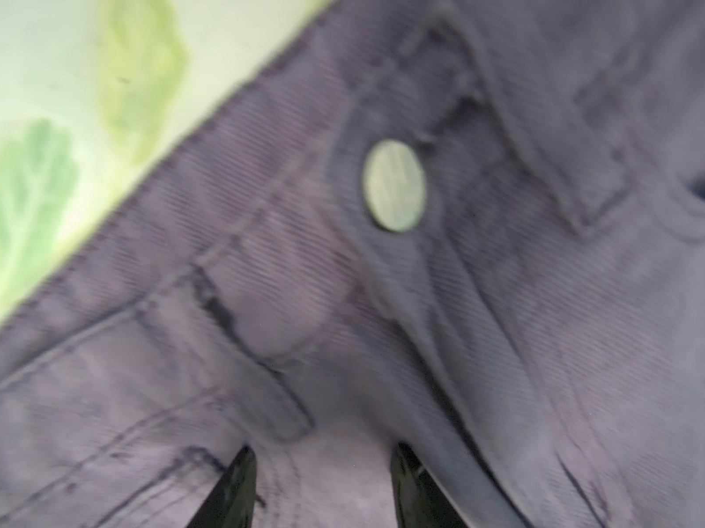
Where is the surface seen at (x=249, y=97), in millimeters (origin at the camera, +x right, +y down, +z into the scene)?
(-27, -40, 77)

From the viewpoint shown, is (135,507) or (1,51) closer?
(1,51)

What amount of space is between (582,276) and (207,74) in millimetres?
106

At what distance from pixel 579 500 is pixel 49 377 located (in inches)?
6.53

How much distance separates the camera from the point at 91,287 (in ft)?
0.249

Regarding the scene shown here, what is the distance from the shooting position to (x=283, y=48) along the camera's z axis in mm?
77

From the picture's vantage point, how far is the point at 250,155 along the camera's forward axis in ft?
0.251

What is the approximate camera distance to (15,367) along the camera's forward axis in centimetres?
7.5

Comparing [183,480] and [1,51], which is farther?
[183,480]

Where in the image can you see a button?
(394, 185)

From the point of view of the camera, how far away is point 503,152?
76 millimetres

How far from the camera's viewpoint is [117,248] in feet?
0.250

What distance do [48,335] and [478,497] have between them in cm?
13.3

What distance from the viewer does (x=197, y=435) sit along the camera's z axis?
84 mm

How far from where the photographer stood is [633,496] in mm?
97

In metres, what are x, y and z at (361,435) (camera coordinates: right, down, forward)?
(0.003, 0.048, 0.085)

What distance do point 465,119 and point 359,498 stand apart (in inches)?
4.25
